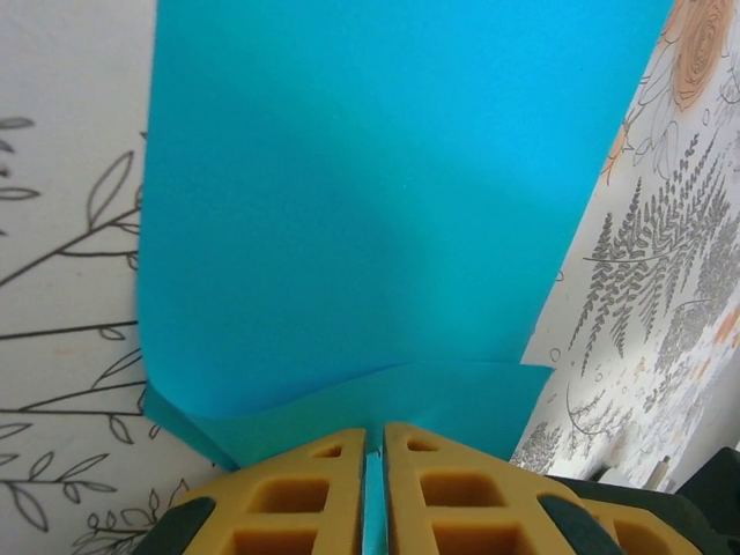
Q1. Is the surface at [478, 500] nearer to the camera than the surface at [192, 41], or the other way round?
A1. surface at [192, 41]

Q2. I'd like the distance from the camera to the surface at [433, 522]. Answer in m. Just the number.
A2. 0.058

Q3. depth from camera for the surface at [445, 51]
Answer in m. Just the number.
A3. 0.071

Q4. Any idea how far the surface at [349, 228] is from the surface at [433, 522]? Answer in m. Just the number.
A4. 0.043

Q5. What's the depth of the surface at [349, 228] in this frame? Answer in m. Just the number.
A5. 0.072

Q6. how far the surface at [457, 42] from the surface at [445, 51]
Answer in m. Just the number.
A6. 0.003

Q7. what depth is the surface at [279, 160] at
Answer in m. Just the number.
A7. 0.061

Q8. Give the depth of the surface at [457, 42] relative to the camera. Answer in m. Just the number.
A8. 0.072

